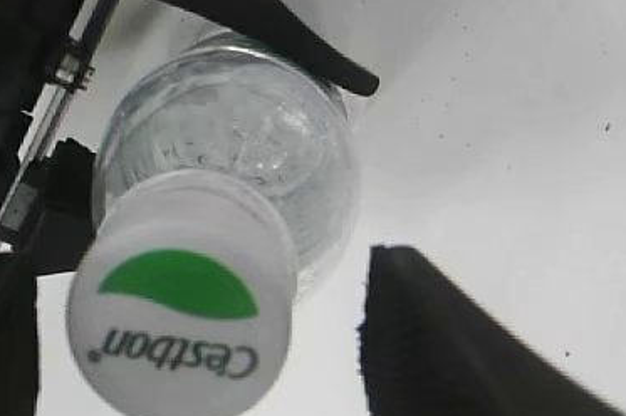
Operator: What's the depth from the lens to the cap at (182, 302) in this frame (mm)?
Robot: 108 mm
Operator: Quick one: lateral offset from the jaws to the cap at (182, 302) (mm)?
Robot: Left by 3 mm
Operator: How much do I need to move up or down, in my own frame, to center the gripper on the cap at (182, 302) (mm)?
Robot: Up by 9 mm
